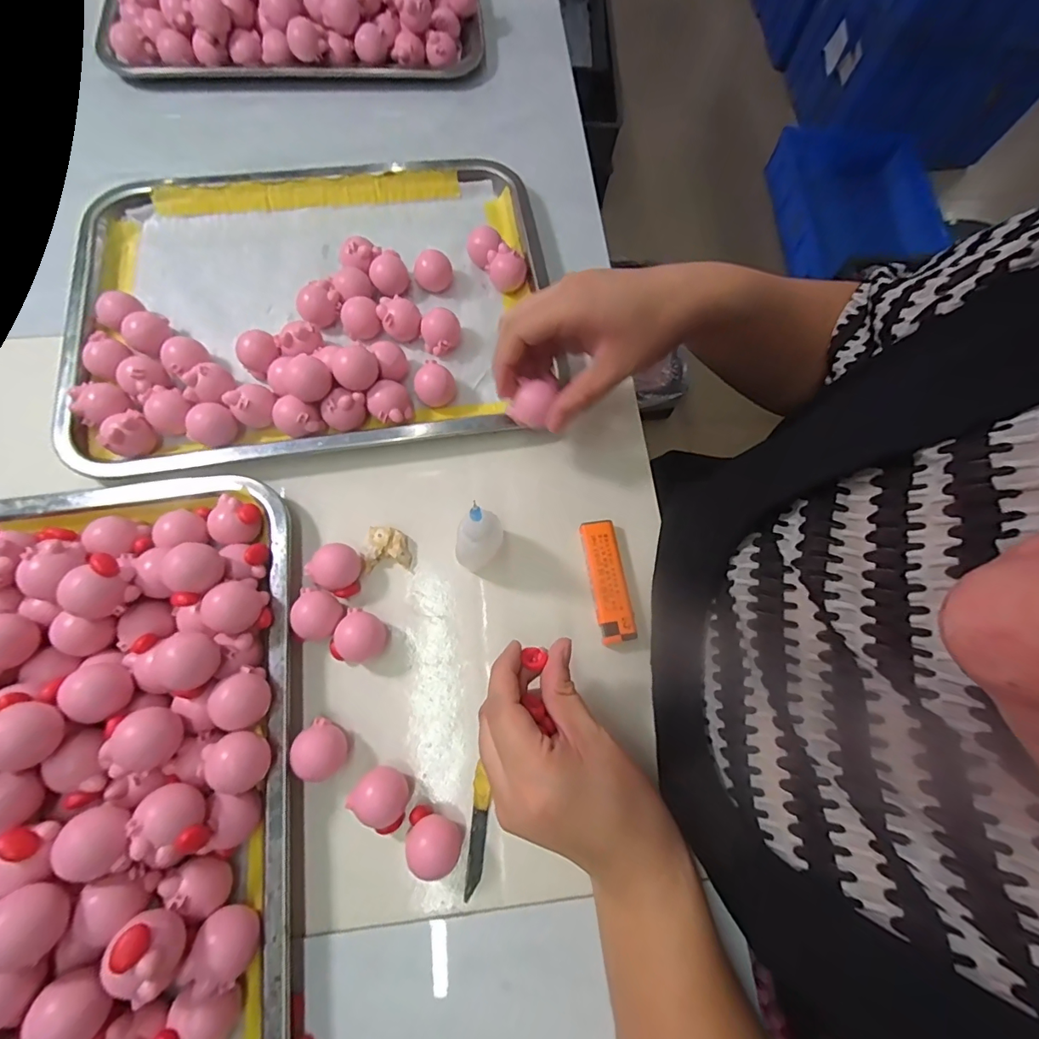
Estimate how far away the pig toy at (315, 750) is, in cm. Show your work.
Opposite edges: (319, 717), (319, 782)
Physical size ~ 3.7 cm
Size in the image = 782 - 717 = 65 px
Focal length ~ 480 px
Distance from the camera = focal length * physical size / size in the image = 480 * 3.7 / 65 = 27.3 cm
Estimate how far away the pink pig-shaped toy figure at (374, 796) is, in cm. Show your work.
Opposite edges: (403, 773), (362, 824)
Physical size ~ 3.7 cm
Size in the image = sqrt((403 - 362)**2 + (824 - 773)**2) = 65 px
Distance from the camera = focal length * physical size / size in the image = 480 * 3.7 / 65 = 27.3 cm
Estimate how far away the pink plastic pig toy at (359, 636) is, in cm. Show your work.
Opposite edges: (371, 614), (348, 664)
Physical size ~ 3.4 cm
Size in the image = sqrt((371 - 348)**2 + (664 - 614)**2) = 55 px
Distance from the camera = focal length * physical size / size in the image = 480 * 3.4 / 55 = 29.7 cm
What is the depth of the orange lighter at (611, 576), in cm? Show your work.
Opposite edges: (594, 522), (621, 643)
Physical size ~ 8.3 cm
Size in the image = sqrt((621 - 594)**2 + (643 - 522)**2) = 124 px
Distance from the camera = focal length * physical size / size in the image = 480 * 8.3 / 124 = 32.1 cm
